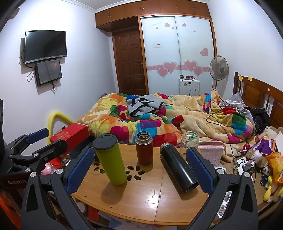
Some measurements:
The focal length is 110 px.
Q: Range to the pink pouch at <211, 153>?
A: In this image, the depth of the pink pouch at <211, 153> is roughly 0.489 m.
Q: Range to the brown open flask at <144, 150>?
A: In this image, the depth of the brown open flask at <144, 150> is roughly 0.363 m.
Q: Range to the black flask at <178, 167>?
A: In this image, the depth of the black flask at <178, 167> is roughly 0.305 m.
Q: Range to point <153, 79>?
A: In this image, the depth of point <153, 79> is roughly 2.208 m.
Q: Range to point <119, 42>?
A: In this image, the depth of point <119, 42> is roughly 2.431 m.
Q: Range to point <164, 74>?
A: In this image, the depth of point <164, 74> is roughly 2.106 m.
